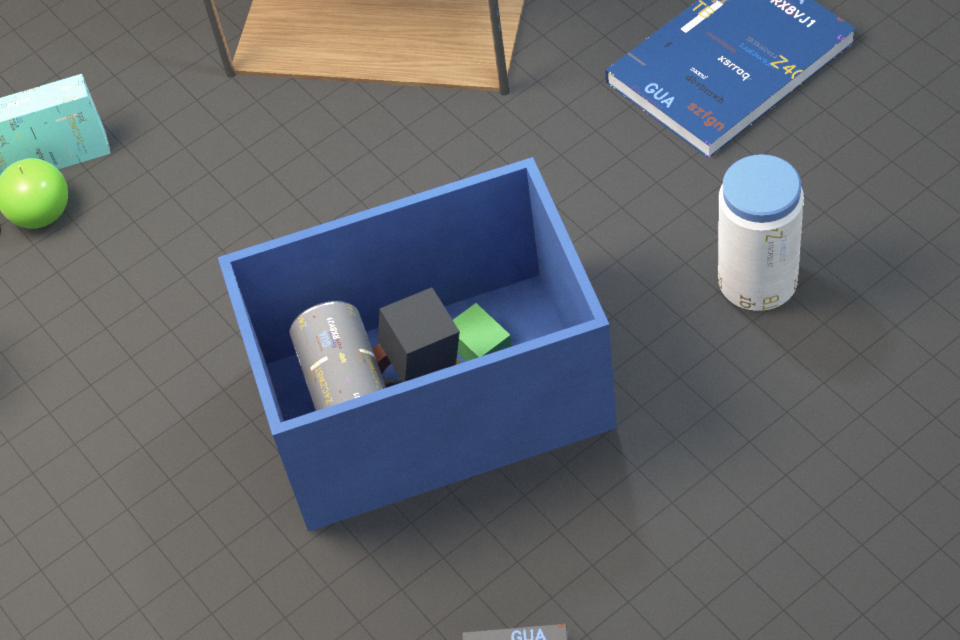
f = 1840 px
### What is the depth value of the jar at column 759, row 232? In meters, please.
1.66 m

### How far from the camera would you say the can at column 335, row 354 is? In meters, please.
1.64 m

### How far does the jar at column 759, row 232 sit from the can at column 335, row 354? In meters, please.
0.40 m

### Camera distance of the surface at column 269, row 610? In meters, please.
1.64 m

### Is the surface at column 712, row 9 at a shallower depth than the surface at column 524, row 377?
no

### At what distance from the camera does the block at column 479, row 334 appear? In meters, please.
1.74 m

### What's the 3D distance the surface at column 871, row 302 to the block at column 479, row 334? In meters, please.
0.38 m

### What's the distance to the surface at column 436, row 257 from the camera position? In meters, please.
1.74 m

